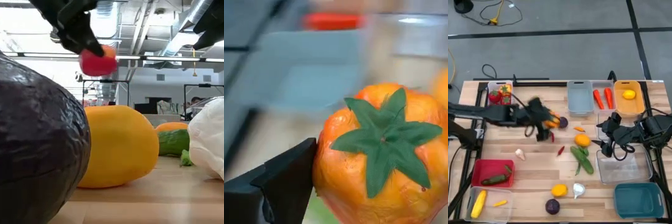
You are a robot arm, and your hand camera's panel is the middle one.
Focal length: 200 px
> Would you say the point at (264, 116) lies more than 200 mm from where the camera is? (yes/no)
yes
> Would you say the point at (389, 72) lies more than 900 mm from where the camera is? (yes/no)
no
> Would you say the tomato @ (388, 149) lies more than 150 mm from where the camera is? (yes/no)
no
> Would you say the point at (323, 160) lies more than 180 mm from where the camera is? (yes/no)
no
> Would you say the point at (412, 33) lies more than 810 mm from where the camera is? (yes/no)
no
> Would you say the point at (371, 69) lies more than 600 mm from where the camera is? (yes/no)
no
